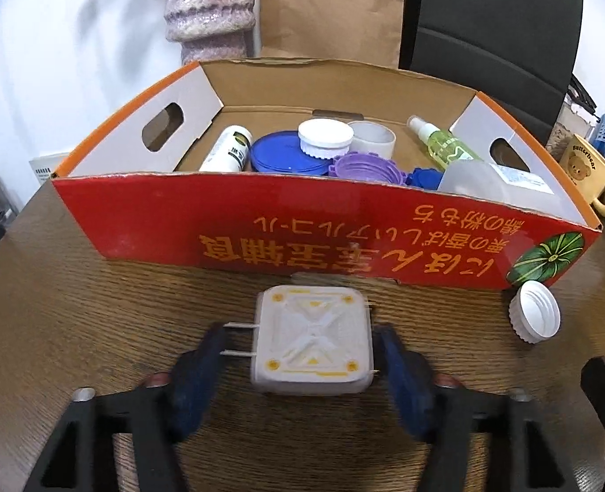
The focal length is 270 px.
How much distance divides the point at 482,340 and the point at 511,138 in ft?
0.607

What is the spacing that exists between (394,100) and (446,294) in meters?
0.224

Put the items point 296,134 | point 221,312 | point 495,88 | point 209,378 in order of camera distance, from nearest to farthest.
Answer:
1. point 209,378
2. point 221,312
3. point 296,134
4. point 495,88

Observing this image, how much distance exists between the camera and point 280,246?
12.3cm

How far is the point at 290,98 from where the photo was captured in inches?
10.74

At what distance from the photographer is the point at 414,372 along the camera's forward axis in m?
0.077

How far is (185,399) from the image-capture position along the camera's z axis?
0.064 metres

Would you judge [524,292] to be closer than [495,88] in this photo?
Yes

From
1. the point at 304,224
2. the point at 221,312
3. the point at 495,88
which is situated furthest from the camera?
the point at 495,88

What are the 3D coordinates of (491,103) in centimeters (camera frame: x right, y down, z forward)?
(19.8, -15.2, 20.7)

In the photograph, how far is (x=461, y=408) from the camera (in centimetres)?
5.7

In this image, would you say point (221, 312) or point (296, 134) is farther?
point (296, 134)

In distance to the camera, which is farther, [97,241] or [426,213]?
[97,241]

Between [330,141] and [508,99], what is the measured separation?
0.992 feet

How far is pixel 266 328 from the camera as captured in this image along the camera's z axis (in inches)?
3.82

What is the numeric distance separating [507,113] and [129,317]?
34.4cm

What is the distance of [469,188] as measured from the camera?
11.6 centimetres

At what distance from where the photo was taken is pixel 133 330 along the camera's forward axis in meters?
0.121

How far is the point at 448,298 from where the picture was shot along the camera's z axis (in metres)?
0.140

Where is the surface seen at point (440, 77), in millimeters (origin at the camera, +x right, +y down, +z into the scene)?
(174, -215, 267)

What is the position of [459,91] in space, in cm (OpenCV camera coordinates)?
(17.6, -17.5, 23.5)

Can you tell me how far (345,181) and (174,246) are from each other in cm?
9.2

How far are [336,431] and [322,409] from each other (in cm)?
1.2
